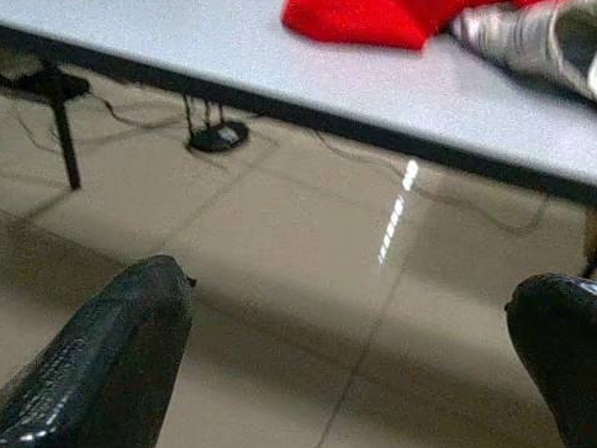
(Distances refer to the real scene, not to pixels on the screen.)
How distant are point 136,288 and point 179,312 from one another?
0.052 ft

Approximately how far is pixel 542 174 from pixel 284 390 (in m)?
0.77

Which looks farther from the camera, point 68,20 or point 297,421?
point 297,421

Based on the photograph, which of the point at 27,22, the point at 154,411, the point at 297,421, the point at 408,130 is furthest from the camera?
the point at 297,421

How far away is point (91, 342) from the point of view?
66 mm

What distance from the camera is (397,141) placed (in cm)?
25.0

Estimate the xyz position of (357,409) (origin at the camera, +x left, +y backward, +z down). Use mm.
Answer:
(-108, -896, 338)

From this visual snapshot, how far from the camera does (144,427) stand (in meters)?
0.08

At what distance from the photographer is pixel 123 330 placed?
7.0cm

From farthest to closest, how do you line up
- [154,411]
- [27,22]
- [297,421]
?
[297,421] > [27,22] > [154,411]

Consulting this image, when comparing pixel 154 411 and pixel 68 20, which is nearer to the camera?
pixel 154 411

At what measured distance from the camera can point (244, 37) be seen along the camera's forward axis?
31.9cm

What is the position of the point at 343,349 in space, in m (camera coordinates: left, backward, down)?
(-0.092, -0.997, 0.255)

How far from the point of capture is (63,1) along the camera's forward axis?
0.34 m

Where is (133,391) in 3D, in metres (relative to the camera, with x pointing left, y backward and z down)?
(0.024, -0.072, 0.024)

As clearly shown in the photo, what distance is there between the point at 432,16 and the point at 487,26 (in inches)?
1.59

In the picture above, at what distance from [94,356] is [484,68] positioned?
0.31 metres

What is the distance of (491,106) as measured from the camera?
0.27 metres

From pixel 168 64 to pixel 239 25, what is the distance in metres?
0.08

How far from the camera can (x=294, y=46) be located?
316 mm

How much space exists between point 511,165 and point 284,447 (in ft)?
2.40

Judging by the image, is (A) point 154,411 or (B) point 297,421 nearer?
(A) point 154,411

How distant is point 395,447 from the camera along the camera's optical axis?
845 millimetres
